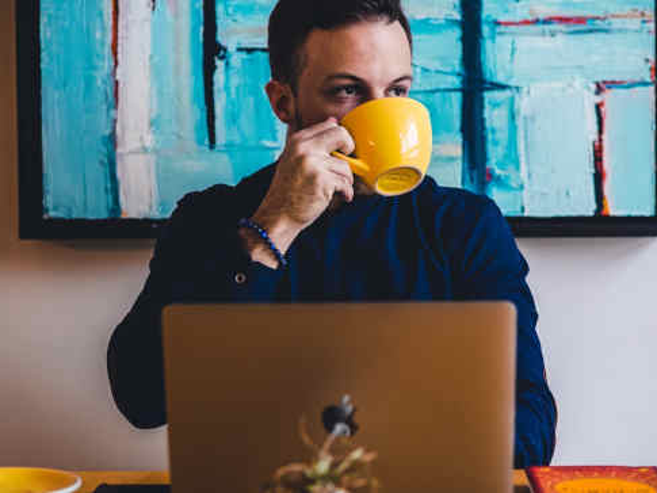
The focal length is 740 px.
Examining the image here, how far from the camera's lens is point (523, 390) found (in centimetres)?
107

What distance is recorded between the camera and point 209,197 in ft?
4.67

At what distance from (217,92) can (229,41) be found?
0.11 meters

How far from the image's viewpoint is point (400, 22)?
4.12ft

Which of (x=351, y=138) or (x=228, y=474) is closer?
(x=228, y=474)

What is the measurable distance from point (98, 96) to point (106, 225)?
27 cm

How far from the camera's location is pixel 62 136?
159 centimetres

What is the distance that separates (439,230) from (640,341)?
2.03 feet

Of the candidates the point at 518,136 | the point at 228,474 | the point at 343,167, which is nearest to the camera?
the point at 228,474

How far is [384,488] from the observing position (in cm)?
59

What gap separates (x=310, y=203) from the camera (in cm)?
108

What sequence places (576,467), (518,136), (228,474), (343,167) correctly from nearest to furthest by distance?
1. (228,474)
2. (576,467)
3. (343,167)
4. (518,136)

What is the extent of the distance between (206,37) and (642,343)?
115cm

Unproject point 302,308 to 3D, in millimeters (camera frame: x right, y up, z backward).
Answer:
(-20, -48, -582)

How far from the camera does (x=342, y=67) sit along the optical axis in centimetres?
118

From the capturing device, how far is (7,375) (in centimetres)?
168

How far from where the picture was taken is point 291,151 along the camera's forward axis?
3.50 feet

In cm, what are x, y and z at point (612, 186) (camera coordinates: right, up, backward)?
(60, 13, -155)

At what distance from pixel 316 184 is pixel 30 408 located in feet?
3.31

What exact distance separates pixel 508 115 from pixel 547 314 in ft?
1.44

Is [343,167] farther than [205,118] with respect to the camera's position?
No

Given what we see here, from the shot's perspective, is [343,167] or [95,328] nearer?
[343,167]

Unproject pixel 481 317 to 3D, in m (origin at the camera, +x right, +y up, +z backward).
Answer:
(0.12, -0.05, -0.57)
